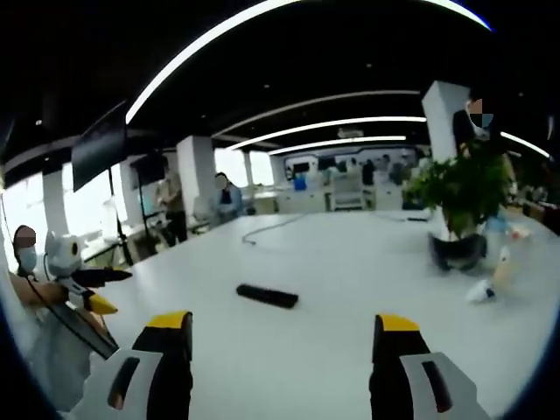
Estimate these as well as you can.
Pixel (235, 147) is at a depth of 15.6 feet.
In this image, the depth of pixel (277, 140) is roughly 16.6 feet.
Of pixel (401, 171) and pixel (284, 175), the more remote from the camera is pixel (284, 175).
